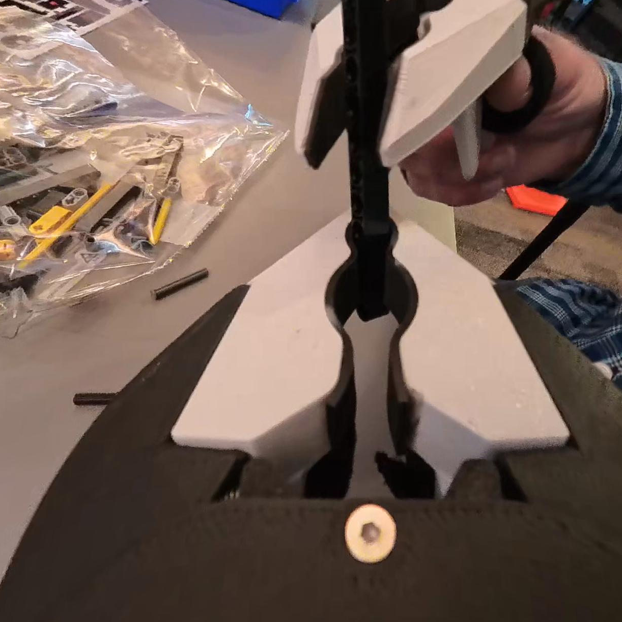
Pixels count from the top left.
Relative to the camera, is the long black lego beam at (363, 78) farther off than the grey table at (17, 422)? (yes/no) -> No.
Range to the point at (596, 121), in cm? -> 19.8 cm.
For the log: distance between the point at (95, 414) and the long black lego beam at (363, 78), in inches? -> 7.1 in.
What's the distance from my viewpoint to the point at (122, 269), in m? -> 0.240 m.
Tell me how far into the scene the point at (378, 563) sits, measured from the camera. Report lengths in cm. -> 5.2 cm.
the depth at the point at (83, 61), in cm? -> 28.4 cm.
